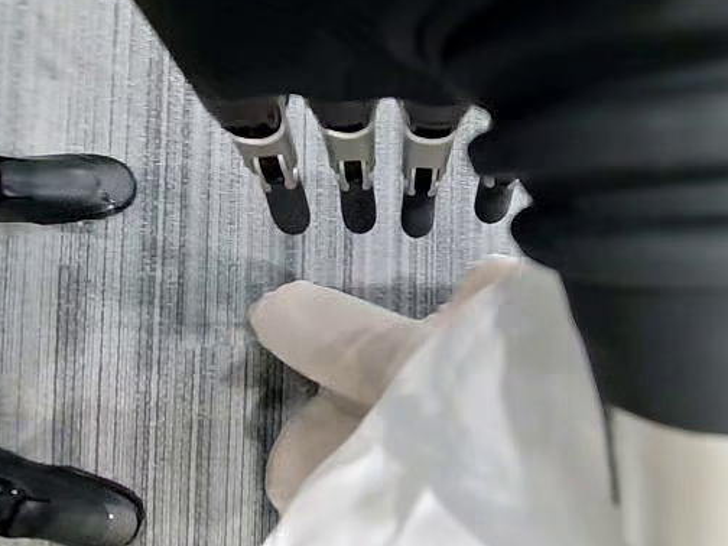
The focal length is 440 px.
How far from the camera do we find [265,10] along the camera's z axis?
0.068m

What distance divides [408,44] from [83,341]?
1.805 feet

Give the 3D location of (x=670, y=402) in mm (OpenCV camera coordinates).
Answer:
(45, 19, 62)

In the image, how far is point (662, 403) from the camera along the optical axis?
63mm

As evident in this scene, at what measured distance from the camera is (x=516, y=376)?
0.536 ft

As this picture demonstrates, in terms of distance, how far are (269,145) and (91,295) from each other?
0.473 metres

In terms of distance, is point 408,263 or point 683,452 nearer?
point 683,452

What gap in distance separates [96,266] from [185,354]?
0.136m

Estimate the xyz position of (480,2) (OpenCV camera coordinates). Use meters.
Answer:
(0.014, -0.033, 0.053)

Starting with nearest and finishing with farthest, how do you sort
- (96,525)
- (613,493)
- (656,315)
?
(656,315), (613,493), (96,525)

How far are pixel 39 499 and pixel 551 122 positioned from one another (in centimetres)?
59.4

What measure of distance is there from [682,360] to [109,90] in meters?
0.591

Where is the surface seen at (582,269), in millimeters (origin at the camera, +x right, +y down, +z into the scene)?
(32, -1, 61)

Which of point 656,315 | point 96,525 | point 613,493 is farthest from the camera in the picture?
point 96,525

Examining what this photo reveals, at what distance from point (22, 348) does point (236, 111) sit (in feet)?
1.715

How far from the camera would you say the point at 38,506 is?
0.464 metres

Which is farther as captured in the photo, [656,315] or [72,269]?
[72,269]

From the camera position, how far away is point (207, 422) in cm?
52.9

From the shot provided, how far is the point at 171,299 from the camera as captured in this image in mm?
520

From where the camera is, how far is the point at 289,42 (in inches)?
2.91

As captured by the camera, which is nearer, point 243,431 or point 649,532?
point 649,532

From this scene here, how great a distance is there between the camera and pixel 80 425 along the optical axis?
0.504 meters

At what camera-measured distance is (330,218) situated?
551mm
